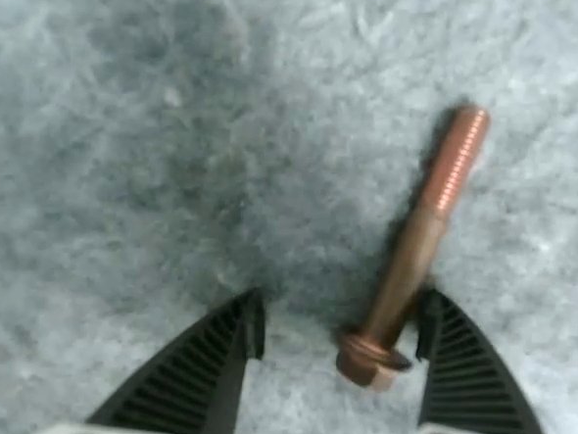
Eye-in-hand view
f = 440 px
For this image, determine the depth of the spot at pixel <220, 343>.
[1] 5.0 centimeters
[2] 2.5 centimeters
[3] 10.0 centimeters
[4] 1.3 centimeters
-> 3
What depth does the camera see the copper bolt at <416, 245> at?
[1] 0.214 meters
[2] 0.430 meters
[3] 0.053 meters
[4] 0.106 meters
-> 4
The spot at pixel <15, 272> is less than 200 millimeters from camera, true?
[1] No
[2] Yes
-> 2
